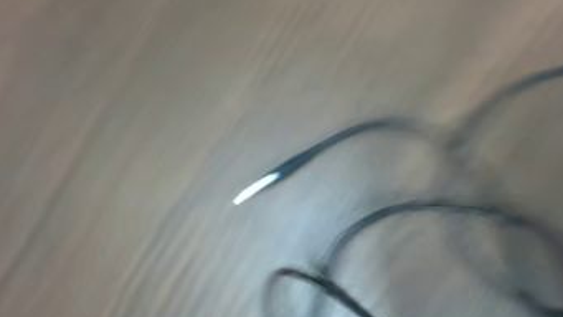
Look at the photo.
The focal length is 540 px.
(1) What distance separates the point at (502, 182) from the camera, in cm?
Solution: 33.2 cm, roughly.
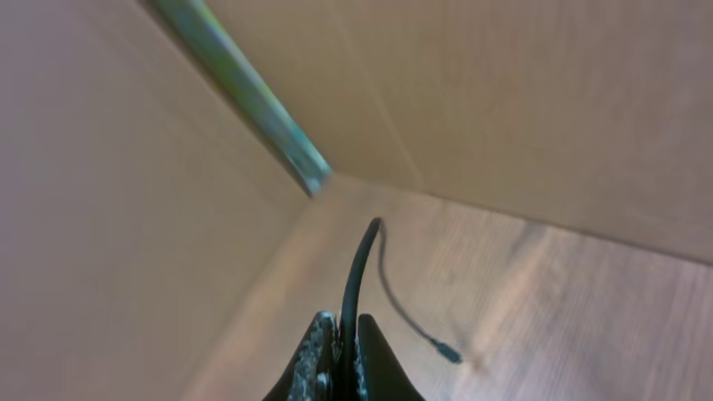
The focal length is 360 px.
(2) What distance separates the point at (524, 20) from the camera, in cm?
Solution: 26.4 cm, roughly.
